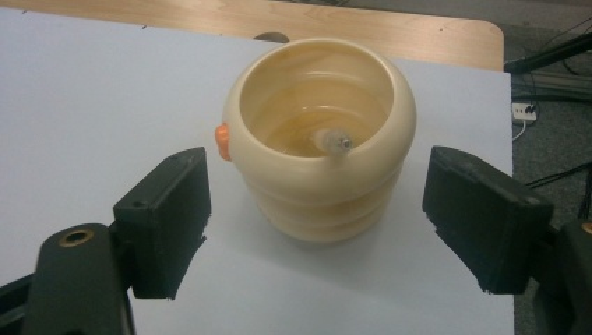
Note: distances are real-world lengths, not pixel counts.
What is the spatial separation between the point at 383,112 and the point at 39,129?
0.328 metres

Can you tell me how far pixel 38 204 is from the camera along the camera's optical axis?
25.6 centimetres

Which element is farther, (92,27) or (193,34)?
(92,27)

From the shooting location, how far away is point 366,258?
0.207m

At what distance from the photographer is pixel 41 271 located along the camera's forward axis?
0.190 ft

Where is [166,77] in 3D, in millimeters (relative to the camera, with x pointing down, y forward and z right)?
(-96, 318, -135)

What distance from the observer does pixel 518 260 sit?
0.074 metres

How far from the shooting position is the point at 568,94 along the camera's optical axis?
1.058 meters

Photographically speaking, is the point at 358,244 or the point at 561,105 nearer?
the point at 358,244

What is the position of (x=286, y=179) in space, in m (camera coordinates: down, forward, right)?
(0.005, 0.141, -0.004)

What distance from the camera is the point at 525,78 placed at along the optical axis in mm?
1107

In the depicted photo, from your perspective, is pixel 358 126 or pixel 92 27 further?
pixel 92 27

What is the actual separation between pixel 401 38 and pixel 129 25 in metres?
0.327

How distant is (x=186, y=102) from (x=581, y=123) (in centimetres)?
128.9

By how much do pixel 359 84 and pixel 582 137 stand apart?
3.952 ft

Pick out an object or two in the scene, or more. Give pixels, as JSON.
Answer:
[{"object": "cream ribbed pot", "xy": [319, 140]}]

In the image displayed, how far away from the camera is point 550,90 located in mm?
1073

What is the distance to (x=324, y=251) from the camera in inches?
8.35
